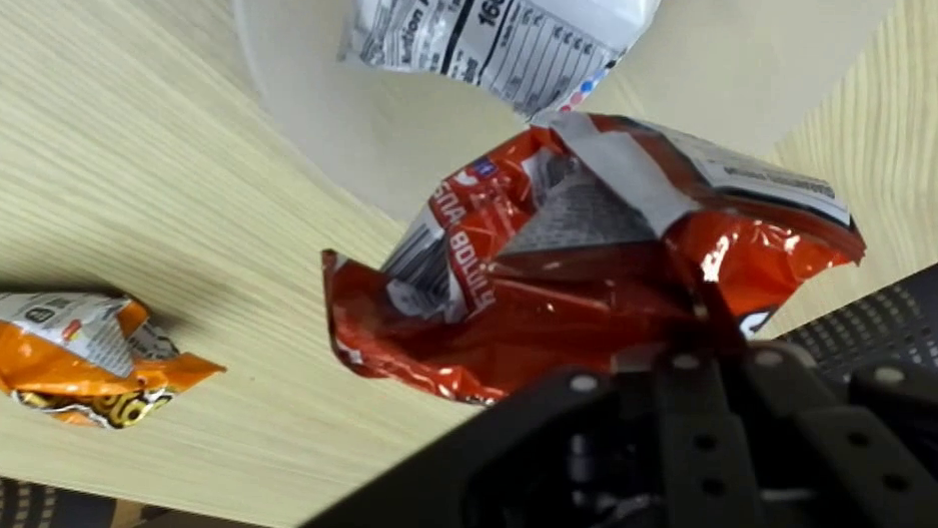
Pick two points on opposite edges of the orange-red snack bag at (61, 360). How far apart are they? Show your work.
Physical size ≈ 5.9 cm
Edges: (55, 417), (69, 292)
Size in the image = √((69 - 55)² + (417 - 292)²) = 126 px
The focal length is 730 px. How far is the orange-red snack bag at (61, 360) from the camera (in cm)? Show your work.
Distance from the camera = focal length · physical size / size in the image = 730 · 5.9 / 126 = 34.2 cm
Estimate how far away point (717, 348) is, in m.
0.138
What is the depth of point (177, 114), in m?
0.308
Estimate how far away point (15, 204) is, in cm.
32.4
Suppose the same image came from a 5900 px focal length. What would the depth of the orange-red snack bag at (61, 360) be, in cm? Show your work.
Distance from the camera = focal length · physical size / size in the image = 5900 · 5.9 / 126 = 276.3 cm
